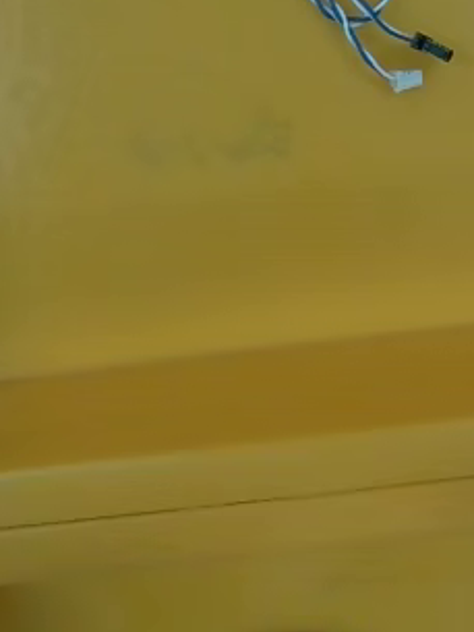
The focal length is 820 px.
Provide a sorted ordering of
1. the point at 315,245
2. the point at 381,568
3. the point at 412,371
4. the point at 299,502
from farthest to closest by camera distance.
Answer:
the point at 381,568
the point at 315,245
the point at 412,371
the point at 299,502

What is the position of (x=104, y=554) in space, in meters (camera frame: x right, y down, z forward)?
(-0.033, 0.059, 0.208)

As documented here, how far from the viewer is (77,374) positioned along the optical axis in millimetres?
266

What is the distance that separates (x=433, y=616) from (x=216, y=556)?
4.38 inches

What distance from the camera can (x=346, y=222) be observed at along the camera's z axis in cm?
24.6

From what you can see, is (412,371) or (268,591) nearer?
(412,371)

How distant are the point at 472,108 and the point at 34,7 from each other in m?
0.13

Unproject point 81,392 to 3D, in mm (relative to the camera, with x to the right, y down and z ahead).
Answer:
(-46, 23, 252)

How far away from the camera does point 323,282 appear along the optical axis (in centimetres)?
25.1

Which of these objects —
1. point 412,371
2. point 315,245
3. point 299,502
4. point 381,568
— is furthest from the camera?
point 381,568

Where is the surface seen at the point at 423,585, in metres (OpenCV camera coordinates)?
(0.064, 0.092, 0.274)

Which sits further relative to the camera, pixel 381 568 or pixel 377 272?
pixel 381 568

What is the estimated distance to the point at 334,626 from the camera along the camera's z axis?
0.28 meters

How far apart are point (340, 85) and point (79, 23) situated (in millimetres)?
77

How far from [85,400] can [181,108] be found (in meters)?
0.09

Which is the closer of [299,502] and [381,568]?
[299,502]

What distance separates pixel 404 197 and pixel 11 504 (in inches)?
5.44

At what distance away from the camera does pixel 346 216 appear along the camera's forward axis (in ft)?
0.81

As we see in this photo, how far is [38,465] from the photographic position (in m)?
0.21

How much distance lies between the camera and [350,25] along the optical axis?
9.12 inches

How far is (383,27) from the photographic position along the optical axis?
230 mm

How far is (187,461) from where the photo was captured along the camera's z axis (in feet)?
0.66

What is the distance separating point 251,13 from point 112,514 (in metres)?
0.14
